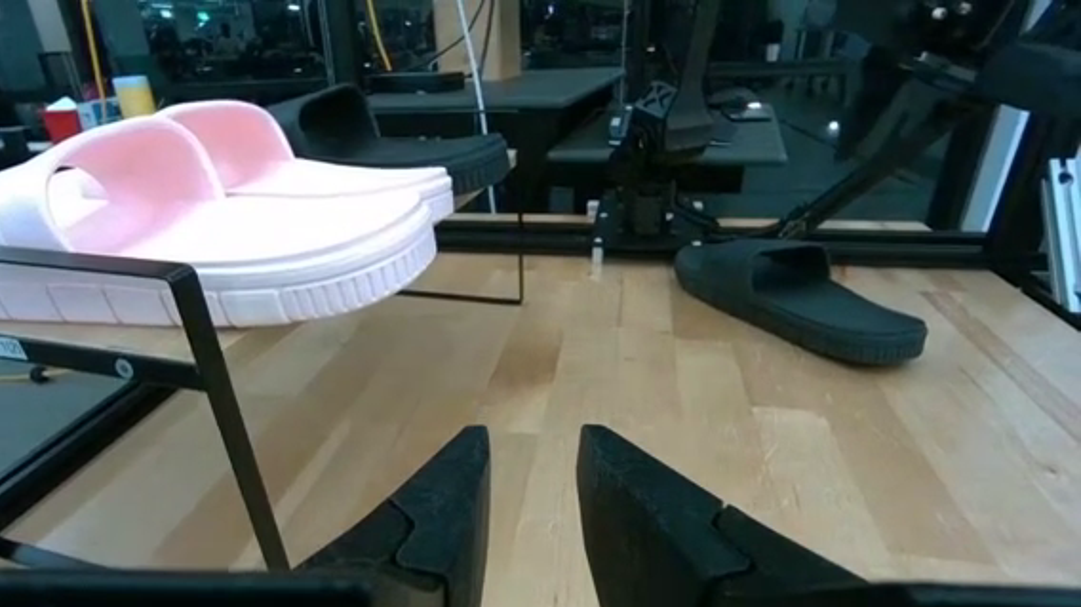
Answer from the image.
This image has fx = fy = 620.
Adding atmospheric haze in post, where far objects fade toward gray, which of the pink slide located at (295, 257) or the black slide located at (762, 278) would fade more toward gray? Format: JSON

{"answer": "the black slide"}

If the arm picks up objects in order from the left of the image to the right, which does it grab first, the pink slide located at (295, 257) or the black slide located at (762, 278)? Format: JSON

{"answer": "the pink slide"}

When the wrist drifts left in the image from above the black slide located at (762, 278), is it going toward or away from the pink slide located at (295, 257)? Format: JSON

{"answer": "toward"}

